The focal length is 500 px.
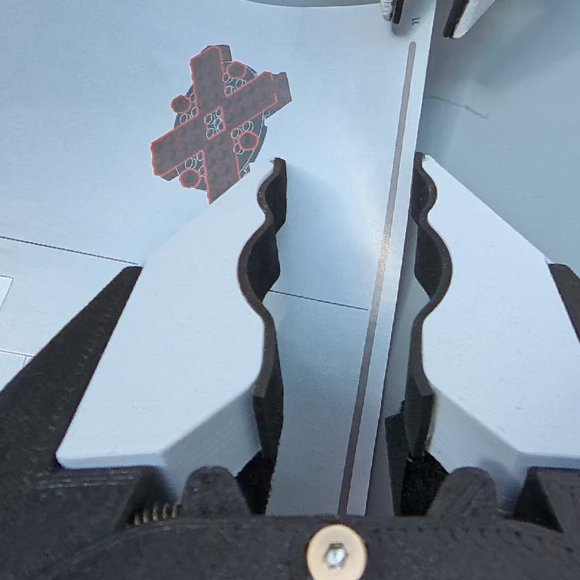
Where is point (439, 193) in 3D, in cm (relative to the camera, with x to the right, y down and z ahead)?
(3.4, -2.3, 10.8)

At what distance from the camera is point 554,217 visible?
0.502 feet

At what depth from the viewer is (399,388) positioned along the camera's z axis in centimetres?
14.7

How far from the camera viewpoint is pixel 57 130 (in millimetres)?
156

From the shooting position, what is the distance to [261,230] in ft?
0.340

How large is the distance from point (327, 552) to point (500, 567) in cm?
1.7

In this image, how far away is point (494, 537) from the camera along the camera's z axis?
54 mm

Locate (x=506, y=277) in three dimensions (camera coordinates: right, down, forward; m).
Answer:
(0.040, -0.003, 0.087)

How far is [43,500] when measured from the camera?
6.8 cm

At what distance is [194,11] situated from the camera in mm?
161

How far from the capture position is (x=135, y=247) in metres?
0.151

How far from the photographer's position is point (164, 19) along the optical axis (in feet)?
0.527

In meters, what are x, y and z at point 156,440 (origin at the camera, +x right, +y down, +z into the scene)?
(-0.016, 0.018, 0.072)
